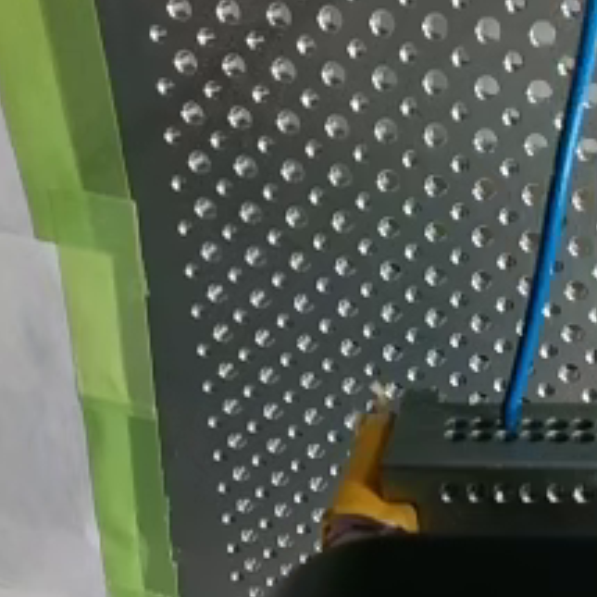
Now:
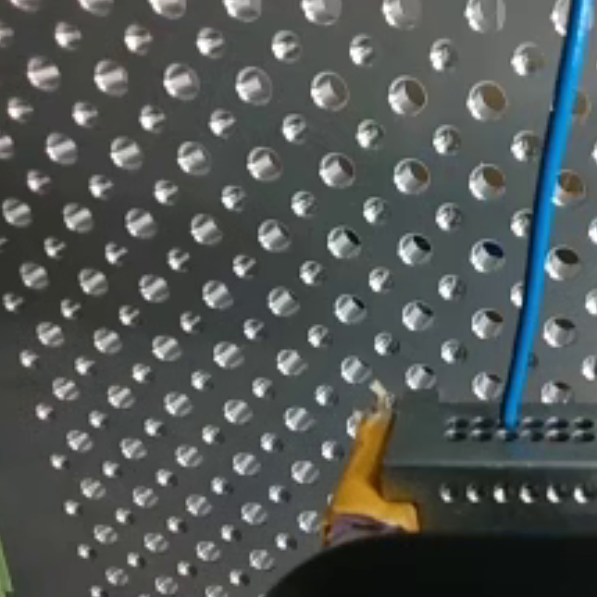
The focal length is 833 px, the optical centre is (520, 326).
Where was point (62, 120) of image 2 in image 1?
[272, 362]
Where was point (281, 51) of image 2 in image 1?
[410, 336]
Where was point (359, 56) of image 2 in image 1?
[455, 342]
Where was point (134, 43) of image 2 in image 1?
[323, 326]
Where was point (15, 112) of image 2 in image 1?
[242, 355]
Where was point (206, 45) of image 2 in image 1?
[367, 331]
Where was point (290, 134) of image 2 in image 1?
[411, 377]
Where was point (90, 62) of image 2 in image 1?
[295, 334]
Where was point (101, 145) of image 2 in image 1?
[295, 376]
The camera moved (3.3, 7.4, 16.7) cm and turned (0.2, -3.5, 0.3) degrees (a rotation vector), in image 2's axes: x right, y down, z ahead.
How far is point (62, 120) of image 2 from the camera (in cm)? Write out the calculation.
Same point in image 1: (272, 362)
Lens distortion: small
With the camera's turn undone = (272, 362) rotated by (-0.2, 3.5, -0.3) degrees = (327, 365)
Shift in x = 327 - 62 = 265 px
Pixels from centre = 327 - 520 = -193 px
Depth = (focal length * move right - pixels from centre * move ahead) / shift = (833 * 3.3 - (-193) * 16.7) / 265 = (2748.9 - (-3223.1)) / 265 = 5972 / 265 = 22.5 cm
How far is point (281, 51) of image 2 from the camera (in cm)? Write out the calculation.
Same point in image 1: (410, 336)
Lens distortion: small
With the camera's turn undone = (410, 336) rotated by (-0.2, 3.5, -0.3) degrees = (461, 339)
Shift in y = 339 - 51 = 288 px
Pixels from centre = 339 - 326 = 13 px
Depth = (focal length * move down - pixels from centre * move ahead) / shift = (833 * 7.4 - 13 * 16.7) / 288 = (6164.2 - 217.1) / 288 = 5947.1 / 288 = 20.6 cm
